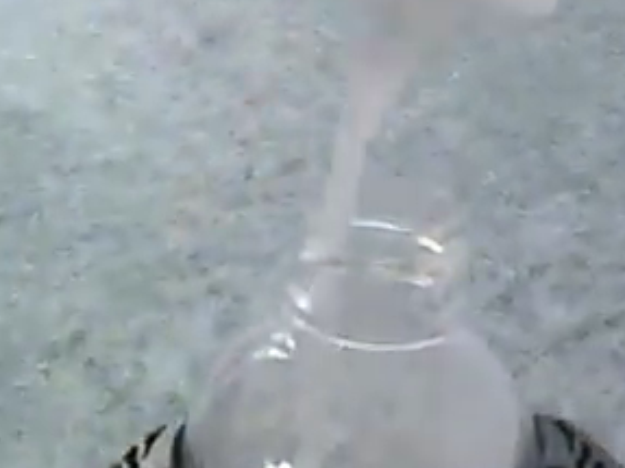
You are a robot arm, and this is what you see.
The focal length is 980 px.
### What's the distance to the spot at (35, 27) from the camera position, in centimetres? Just the number.
44.9

### Need depth of the spot at (562, 190) from the camera. Answer in centimetres. Just the number.
40.5

### the depth at the spot at (57, 42), in centimetres? Just the number.
44.1

### What is the true 3D distance from the spot at (18, 334) to the spot at (192, 179), in centimetres? Just the number.
9.0

### What depth would a depth sensor at the camera report for the spot at (127, 301), in centimetres? Just the number.
33.6

### Give me the depth of the spot at (623, 9). Answer in centimetres. Just the number.
49.7

